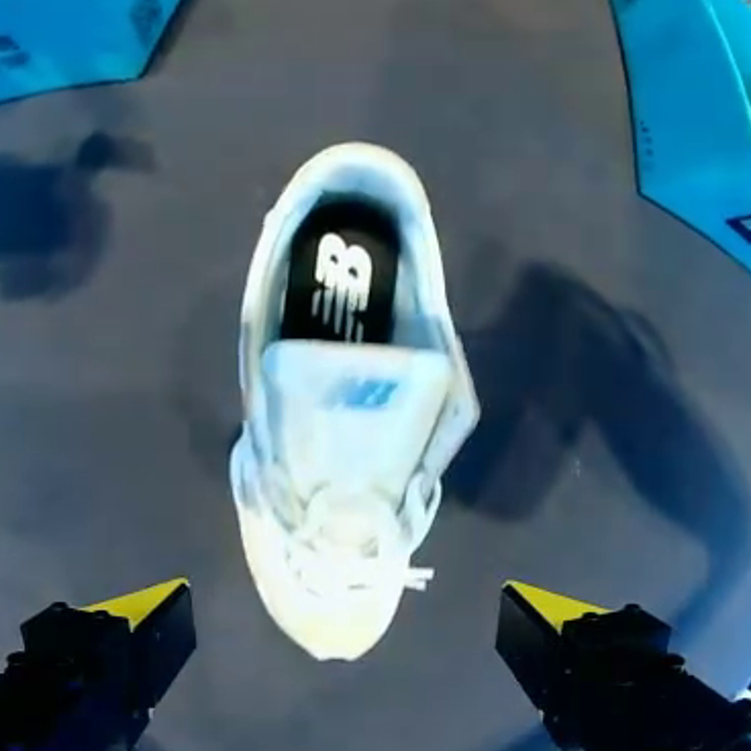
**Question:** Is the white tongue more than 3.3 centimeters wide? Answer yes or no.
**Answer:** Yes.

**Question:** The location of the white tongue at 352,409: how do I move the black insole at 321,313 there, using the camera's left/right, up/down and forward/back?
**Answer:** 1.5 centimeters to the right, then 5.2 centimeters down, then 5.7 centimeters back.

